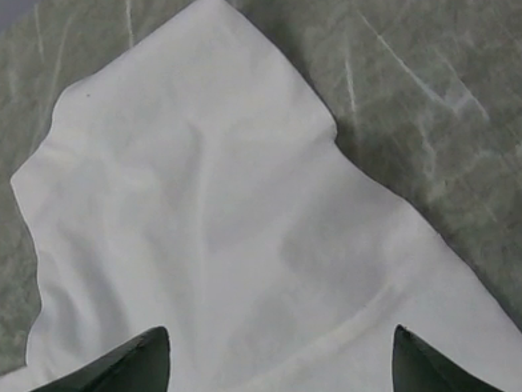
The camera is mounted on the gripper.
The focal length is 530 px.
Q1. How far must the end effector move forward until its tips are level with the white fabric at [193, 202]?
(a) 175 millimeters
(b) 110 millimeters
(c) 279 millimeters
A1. b

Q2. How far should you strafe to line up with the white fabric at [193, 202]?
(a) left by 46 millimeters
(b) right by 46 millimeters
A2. a

